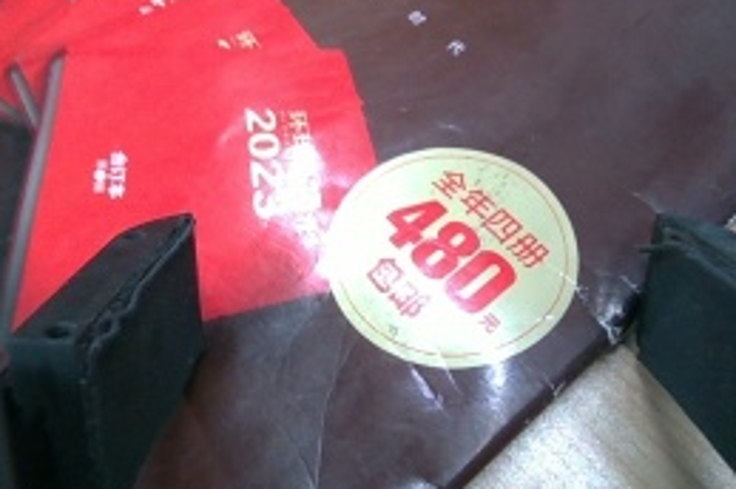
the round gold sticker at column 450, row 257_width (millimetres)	43
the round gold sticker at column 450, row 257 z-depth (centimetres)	10.7
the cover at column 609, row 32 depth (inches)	5.1
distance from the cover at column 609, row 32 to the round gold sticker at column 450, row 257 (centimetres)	6.2
